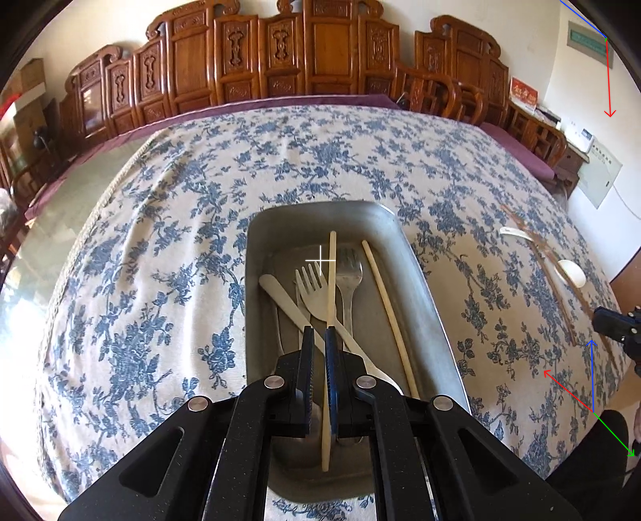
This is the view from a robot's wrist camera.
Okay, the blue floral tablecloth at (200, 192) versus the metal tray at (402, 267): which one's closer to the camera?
Looks like the metal tray.
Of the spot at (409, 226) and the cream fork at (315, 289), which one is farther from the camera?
the spot at (409, 226)
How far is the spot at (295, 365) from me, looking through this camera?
I'd say 9.3 centimetres.
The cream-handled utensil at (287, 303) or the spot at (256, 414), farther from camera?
The cream-handled utensil at (287, 303) is the farther one.
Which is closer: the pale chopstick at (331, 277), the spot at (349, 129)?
Should be the pale chopstick at (331, 277).
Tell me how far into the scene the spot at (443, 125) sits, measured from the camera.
About 52.4 centimetres.
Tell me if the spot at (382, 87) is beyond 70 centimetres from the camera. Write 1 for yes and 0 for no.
1
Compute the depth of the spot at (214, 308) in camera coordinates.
I'd estimate 20.1 centimetres.
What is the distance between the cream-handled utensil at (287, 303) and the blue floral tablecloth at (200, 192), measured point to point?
22.0 centimetres or so.
